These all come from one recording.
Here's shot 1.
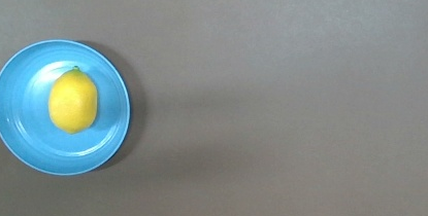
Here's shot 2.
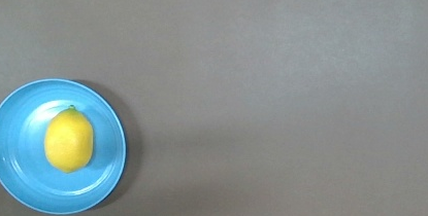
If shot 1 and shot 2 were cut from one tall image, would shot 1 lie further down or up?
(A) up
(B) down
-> (B) down
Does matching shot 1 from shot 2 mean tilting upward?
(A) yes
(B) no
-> (B) no
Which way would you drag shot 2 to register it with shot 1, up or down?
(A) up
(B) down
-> (A) up
